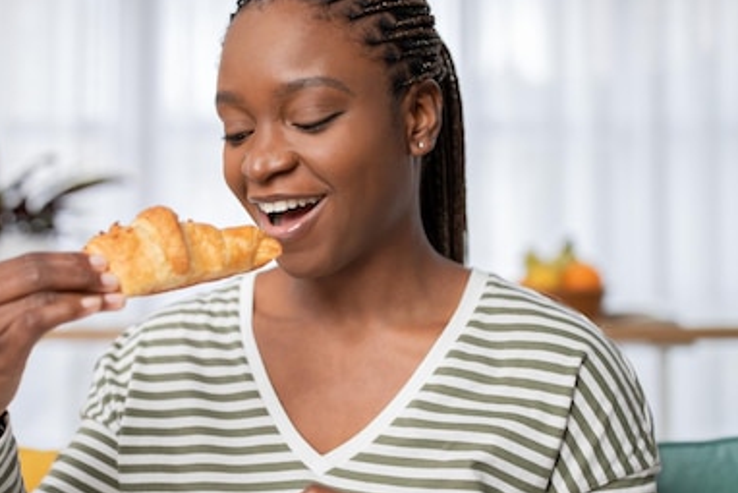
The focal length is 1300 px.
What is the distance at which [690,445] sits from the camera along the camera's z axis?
62.7 inches

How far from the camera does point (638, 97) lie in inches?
187

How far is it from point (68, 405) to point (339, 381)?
3655 millimetres

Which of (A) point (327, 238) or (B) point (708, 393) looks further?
(B) point (708, 393)

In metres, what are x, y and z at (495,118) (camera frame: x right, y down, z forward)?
(0.46, -0.46, 4.80)

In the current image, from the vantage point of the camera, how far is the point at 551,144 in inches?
189

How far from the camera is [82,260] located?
3.72 ft

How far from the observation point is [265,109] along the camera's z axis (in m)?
1.27

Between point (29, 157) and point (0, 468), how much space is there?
3.78 m

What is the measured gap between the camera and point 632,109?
188 inches

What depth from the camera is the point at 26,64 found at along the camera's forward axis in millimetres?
4805

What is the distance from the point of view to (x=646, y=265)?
474cm

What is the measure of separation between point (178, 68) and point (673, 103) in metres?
1.81

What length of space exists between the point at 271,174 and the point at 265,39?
139mm

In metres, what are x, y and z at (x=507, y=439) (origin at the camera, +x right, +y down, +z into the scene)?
(0.14, 0.19, 1.29)

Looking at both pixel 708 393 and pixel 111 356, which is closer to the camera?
pixel 111 356

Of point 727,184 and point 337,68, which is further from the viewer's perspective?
point 727,184

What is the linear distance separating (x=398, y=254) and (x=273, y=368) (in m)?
0.19

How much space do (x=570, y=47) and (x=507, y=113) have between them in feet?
1.07

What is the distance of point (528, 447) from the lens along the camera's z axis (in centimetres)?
129

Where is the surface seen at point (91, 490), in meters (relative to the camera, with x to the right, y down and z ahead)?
(-0.30, 0.26, 1.38)
